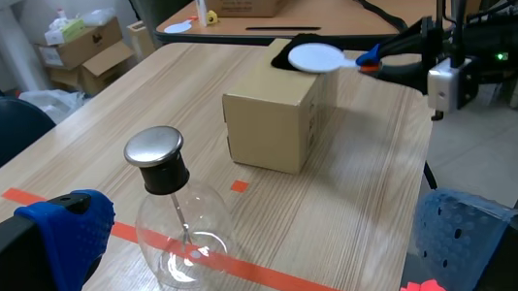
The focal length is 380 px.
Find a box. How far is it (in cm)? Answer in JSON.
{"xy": [276, 110], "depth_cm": 43.9}
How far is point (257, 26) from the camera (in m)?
0.888
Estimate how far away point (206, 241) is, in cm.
36.0
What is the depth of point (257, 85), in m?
0.466
